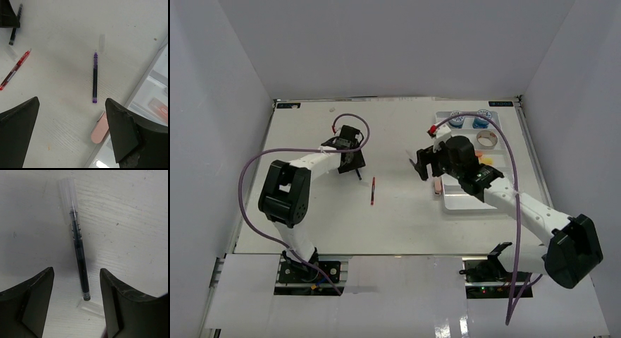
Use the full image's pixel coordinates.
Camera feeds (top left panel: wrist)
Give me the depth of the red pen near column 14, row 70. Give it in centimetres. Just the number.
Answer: 32.0
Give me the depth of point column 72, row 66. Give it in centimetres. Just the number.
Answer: 32.2
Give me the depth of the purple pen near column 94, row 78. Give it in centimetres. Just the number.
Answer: 30.9
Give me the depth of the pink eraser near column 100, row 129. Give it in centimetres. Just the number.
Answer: 26.1
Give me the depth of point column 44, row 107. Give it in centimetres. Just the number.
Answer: 30.9
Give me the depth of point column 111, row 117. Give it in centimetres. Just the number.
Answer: 13.1
